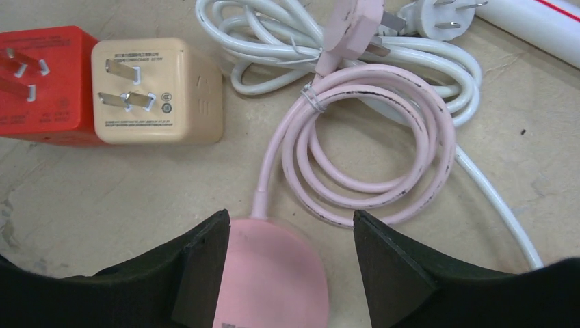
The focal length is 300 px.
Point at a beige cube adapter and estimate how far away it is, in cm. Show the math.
Pixel: (156, 89)
Endpoints: (92, 91), (222, 90)
Size in the image = √((222 − 92)² + (91 − 90)²) = 130 px
True size ≈ 7.5 cm
Distance from the camera = focal length × true size ÷ size in the image = 300 × 7.5 ÷ 130 = 17.3 cm
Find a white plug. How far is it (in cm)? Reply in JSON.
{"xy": [438, 15], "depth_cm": 17.4}
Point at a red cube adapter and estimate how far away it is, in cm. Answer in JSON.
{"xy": [38, 82], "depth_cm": 16.4}
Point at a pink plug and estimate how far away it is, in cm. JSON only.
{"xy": [352, 24], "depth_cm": 14.2}
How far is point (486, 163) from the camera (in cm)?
19.6
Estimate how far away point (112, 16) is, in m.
0.225
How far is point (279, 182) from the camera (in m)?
0.210
